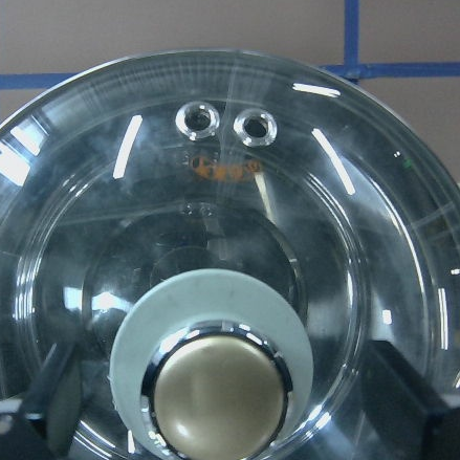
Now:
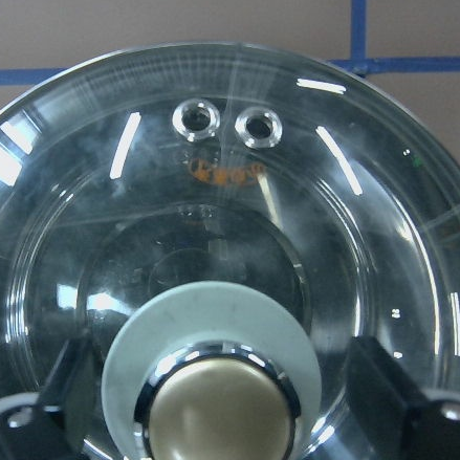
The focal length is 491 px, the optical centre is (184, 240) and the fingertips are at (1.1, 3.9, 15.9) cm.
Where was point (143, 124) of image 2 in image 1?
[147, 125]
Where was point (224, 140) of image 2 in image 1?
[223, 141]
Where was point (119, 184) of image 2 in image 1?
[126, 181]
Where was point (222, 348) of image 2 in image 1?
[221, 327]
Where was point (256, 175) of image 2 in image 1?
[253, 173]
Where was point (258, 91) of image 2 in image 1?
[255, 94]
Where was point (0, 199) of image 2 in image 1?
[10, 198]
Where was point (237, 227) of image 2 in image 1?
[236, 225]
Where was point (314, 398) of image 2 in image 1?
[306, 377]
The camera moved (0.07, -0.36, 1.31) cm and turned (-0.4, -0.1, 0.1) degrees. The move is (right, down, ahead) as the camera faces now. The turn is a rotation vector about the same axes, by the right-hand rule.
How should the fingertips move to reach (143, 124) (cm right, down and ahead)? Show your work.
In image 1: (147, 125)
Lens distortion: small
Without the rotation = (147, 125) rotated by (0.4, 0.1, -0.1) degrees = (148, 121)
Parallax in x = 148 − 143 = 5 px, too small to triangulate
Depth by eye ≈ 18.1 cm
Right of the camera = (x − centre x) × depth / focal length = (143 − 184) × 18.1 / 491 = -1.5 cm
Down from the camera = (y − centre y) × depth / focal length = (124 − 240) × 18.1 / 491 = -4.3 cm
Offset = (right, down, depth) − fingertips = (-1.5, -4.3, 18.1) − (1.1, 3.9, 15.9) = (-2.6, -8.2, 2.2) cm
Between the fingers? no
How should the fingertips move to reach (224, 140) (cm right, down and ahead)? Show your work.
In image 1: (223, 141)
Lens distortion: small
Without the rotation = (223, 141) rotated by (0.4, 0.1, -0.1) degrees = (224, 137)
Parallax in y = 137 − 140 = -3 px, too small to triangulate
Depth by eye ≈ 18.2 cm
Right of the camera = (x − centre x) × depth / focal length = (224 − 184) × 18.2 / 491 = 1.5 cm
Down from the camera = (y − centre y) × depth / focal length = (140 − 240) × 18.2 / 491 = -3.7 cm
Offset = (right, down, depth) − fingertips = (1.5, -3.7, 18.2) − (1.1, 3.9, 15.9) = (0.4, -7.6, 2.3) cm
Between the fingers? no
